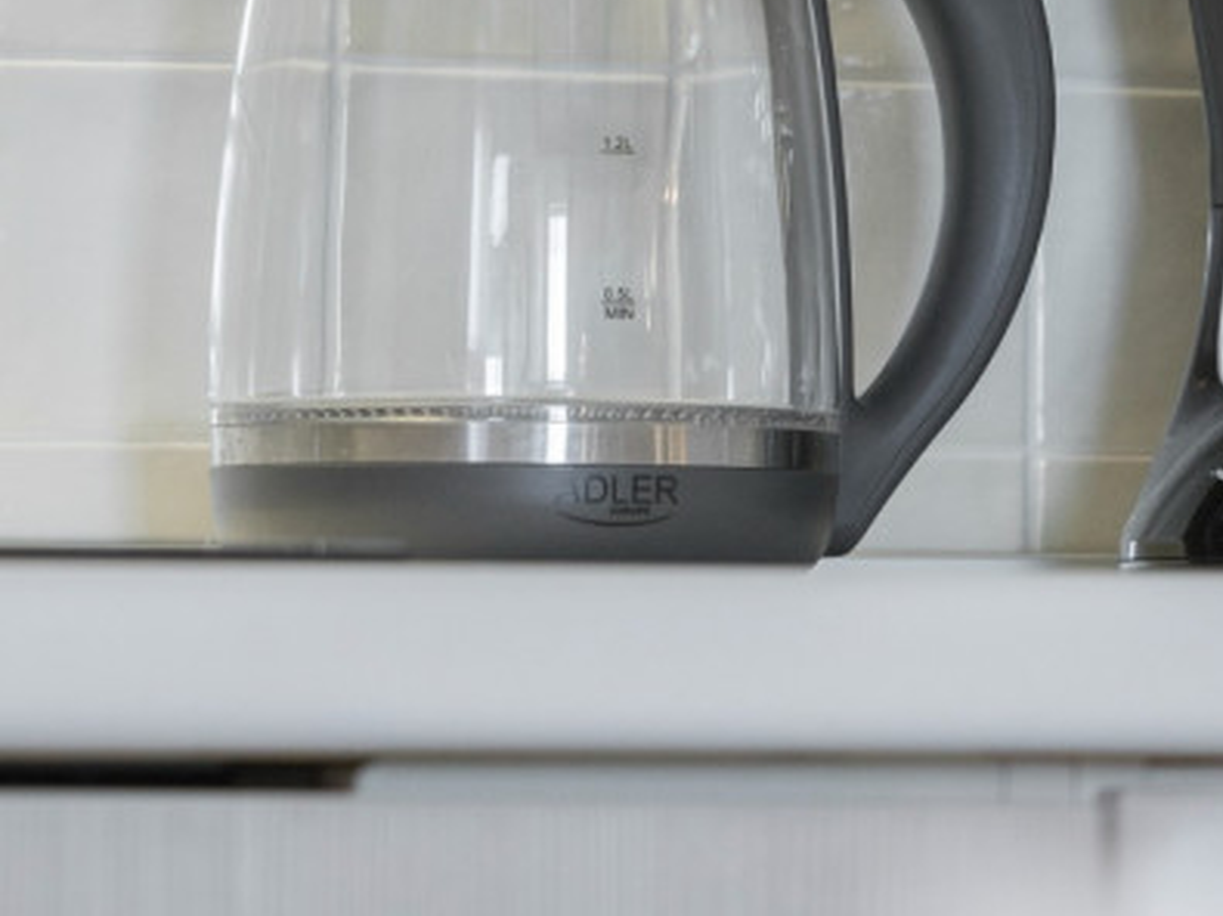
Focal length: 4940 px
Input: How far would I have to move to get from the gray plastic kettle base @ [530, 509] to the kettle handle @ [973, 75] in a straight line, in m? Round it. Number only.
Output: 0.2
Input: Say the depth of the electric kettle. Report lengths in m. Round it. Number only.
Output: 1.2
